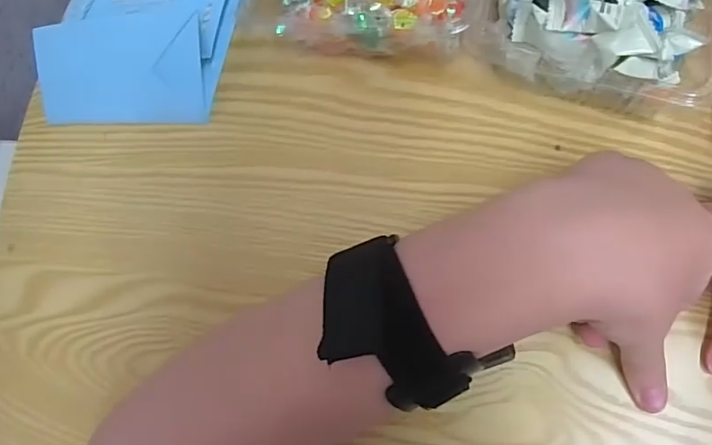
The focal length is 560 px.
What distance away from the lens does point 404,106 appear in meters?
0.30

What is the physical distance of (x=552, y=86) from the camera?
290mm

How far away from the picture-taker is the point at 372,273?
189mm

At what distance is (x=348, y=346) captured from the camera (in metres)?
0.18

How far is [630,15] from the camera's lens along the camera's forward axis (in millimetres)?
227

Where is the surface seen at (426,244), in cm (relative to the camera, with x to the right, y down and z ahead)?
(2.5, 0.8, 19.1)

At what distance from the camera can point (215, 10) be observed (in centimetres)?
31.4

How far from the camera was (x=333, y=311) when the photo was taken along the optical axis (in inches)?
7.35

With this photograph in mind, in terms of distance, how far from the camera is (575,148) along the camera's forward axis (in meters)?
0.28

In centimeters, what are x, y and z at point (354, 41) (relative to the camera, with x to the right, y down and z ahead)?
(-0.4, -10.0, 29.7)

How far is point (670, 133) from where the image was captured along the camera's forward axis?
0.28 meters

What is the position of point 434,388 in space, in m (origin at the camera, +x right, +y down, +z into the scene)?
(0.028, 0.060, 0.194)
